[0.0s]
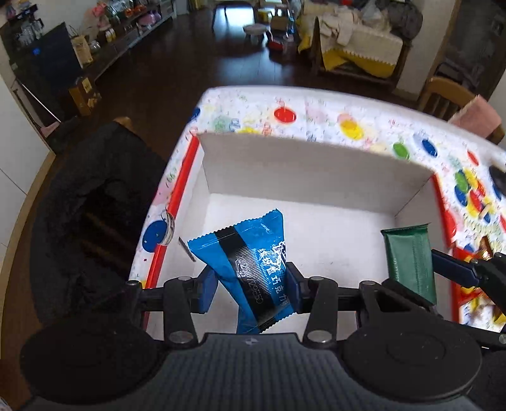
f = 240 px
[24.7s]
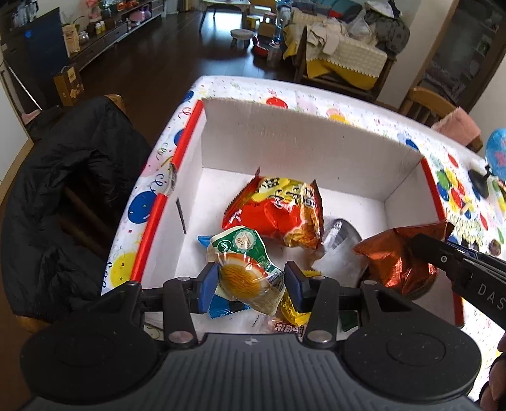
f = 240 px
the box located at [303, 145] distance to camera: 0.26 metres
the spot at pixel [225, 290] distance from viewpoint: 0.15 metres
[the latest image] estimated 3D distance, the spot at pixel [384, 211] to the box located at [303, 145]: 0.16 metres
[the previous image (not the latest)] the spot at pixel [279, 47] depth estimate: 1.93 metres
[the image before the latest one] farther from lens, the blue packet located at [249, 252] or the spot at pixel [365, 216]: the spot at pixel [365, 216]
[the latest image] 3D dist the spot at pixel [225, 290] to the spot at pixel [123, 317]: 0.09 metres
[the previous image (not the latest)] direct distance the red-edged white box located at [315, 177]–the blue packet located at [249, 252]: 0.16 metres
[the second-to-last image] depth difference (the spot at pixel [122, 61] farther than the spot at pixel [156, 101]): 0.47 metres
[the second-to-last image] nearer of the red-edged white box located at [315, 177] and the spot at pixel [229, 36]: the red-edged white box located at [315, 177]
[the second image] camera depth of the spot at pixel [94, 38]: 1.50 metres
